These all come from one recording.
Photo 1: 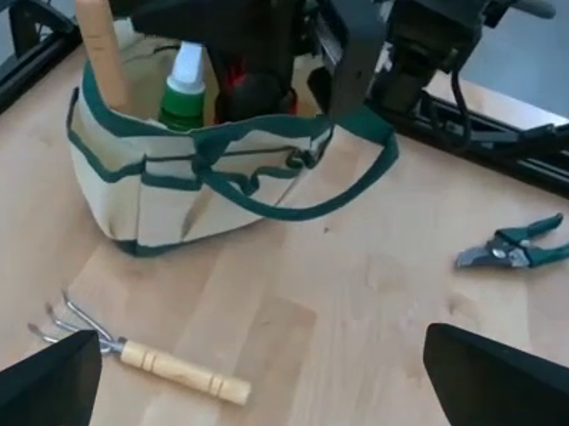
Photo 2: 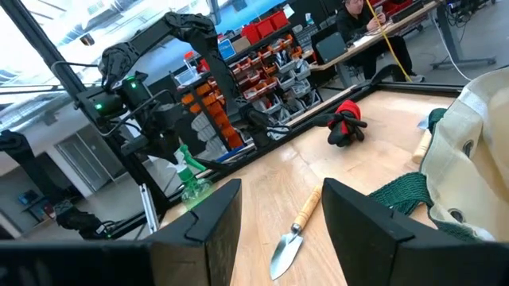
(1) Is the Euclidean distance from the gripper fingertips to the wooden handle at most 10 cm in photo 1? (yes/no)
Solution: No
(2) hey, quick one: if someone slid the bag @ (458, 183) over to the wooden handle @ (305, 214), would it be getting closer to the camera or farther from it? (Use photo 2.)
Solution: Farther
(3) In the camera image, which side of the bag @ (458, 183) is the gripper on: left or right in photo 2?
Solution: Left
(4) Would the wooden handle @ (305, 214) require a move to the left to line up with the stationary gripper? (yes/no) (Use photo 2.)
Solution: Yes
